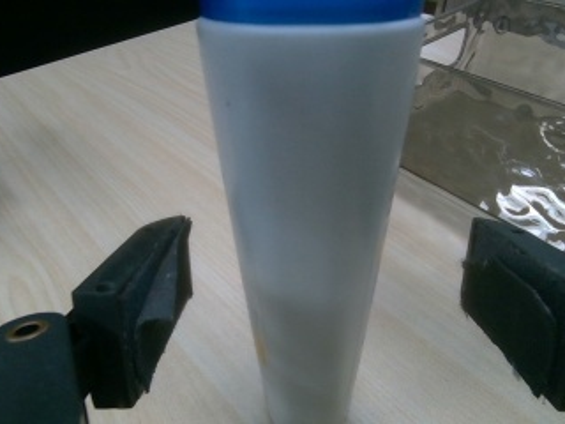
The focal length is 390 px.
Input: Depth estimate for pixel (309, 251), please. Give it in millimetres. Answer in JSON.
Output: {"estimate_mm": 75}
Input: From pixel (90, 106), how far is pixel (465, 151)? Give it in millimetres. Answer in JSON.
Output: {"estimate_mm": 307}
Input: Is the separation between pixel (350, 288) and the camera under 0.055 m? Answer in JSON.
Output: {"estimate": false}
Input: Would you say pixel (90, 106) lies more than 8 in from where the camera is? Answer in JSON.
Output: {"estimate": true}
